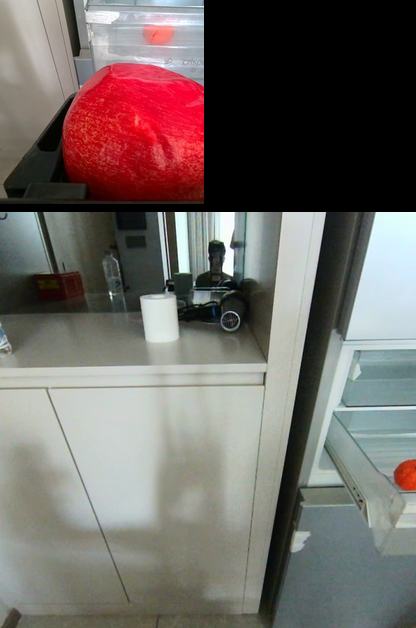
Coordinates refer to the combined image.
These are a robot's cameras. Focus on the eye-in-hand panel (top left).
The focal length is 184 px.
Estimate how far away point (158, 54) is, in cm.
35.3
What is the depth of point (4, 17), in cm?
53.7
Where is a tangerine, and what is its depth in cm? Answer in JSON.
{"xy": [158, 33], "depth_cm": 32.6}
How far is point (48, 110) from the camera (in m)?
0.828
